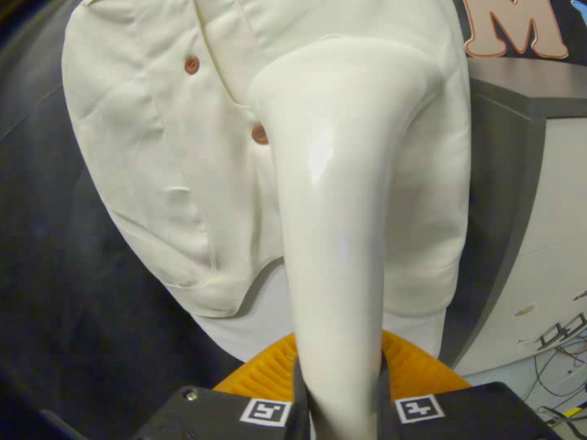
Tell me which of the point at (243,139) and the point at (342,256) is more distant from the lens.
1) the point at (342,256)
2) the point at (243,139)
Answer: 2
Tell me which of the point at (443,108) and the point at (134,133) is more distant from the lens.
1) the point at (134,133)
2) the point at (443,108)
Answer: 1
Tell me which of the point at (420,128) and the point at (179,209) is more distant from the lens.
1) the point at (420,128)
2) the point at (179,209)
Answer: 2
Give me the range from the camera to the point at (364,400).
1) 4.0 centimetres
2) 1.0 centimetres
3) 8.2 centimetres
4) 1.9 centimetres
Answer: 3
